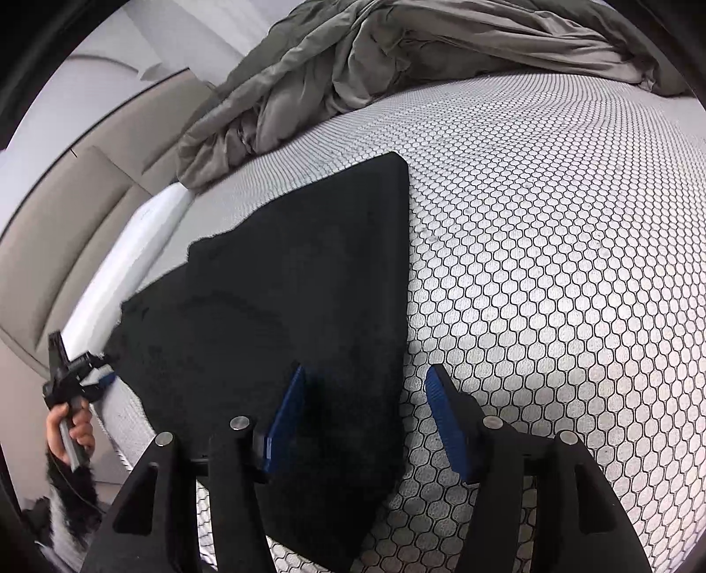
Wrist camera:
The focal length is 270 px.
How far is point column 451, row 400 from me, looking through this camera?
8.2 cm

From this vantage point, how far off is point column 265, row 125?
54.7 cm

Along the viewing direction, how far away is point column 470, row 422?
7.1 cm

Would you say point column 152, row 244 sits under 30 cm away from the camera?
no

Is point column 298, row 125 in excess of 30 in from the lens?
no

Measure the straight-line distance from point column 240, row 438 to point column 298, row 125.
70.5 cm

